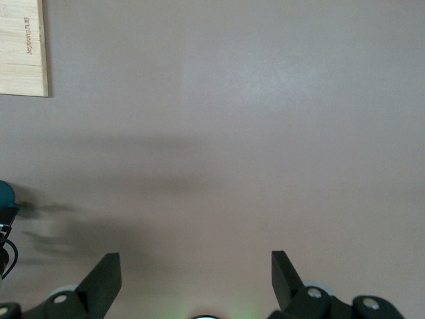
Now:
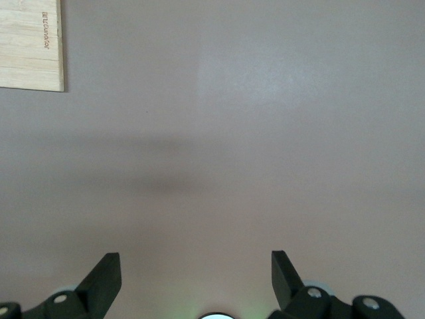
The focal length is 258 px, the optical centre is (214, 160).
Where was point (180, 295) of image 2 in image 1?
[168, 298]
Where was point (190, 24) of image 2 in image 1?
[172, 28]
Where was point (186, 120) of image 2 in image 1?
[171, 124]
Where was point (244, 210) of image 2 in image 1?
[230, 213]
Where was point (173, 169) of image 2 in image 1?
[159, 172]
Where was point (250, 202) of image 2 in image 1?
[236, 205]
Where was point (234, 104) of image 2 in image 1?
[218, 107]
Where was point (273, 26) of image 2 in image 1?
[255, 29]
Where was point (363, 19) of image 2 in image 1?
[346, 21]
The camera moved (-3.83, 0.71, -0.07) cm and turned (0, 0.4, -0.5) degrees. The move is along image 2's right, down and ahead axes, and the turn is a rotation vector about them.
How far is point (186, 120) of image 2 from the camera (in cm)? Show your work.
Same point in image 1: (171, 124)
Lens distortion: small
Without the rotation = (171, 124) rotated by (0, -0.4, 0.5) degrees = (169, 124)
Disparity in x = 169 - 186 = -17 px
Pixels from centre = 169 - 214 = -45 px
Depth = (focal length * move right - pixels from centre * move ahead) / disparity = (258 * (-3.83) - (-45) * (-0.07)) / (-17) = (-988.14 - 3.15) / (-17) = -991.29 / (-17) = 58.3 cm
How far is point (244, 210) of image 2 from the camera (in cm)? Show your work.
Same point in image 1: (230, 213)
Lens distortion: small
Without the rotation = (230, 213) rotated by (0, -0.4, 0.5) degrees = (228, 213)
Disparity in x = 228 - 244 = -16 px
Pixels from centre = 228 - 214 = 14 px
Depth = (focal length * move right - pixels from centre * move ahead) / disparity = (258 * (-3.83) - 14 * (-0.07)) / (-16) = (-988.14 - (-0.98)) / (-16) = -987.16 / (-16) = 61.7 cm
